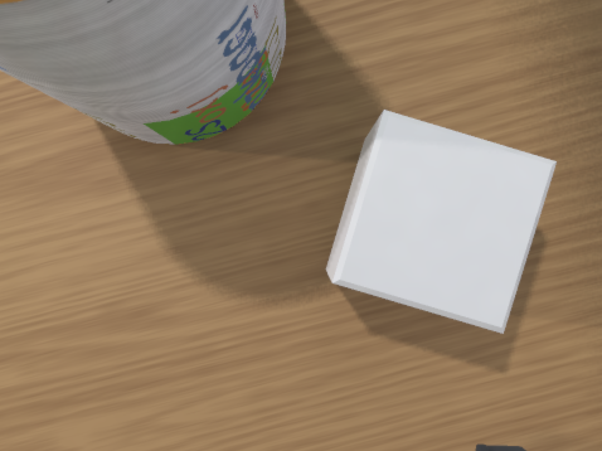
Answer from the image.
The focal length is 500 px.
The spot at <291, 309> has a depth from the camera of 17 cm.
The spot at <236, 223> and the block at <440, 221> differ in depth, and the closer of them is the block at <440, 221>.
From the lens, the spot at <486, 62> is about 17 cm away.
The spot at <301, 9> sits 17 cm from the camera.
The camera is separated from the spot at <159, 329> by 17 cm.
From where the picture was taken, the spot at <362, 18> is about 17 cm away.
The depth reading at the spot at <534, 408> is 17 cm.
